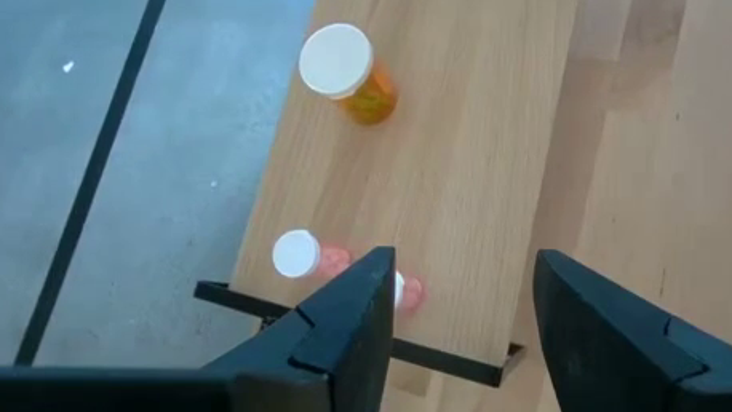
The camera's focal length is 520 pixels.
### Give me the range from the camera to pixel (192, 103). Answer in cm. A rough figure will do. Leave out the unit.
156

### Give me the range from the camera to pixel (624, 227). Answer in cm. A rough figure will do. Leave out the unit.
43

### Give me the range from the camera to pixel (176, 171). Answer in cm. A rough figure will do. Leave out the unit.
153

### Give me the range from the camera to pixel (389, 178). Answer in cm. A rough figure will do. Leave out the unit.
35

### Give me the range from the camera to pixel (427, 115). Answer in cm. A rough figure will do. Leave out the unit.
35

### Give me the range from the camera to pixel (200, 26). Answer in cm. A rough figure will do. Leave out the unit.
162

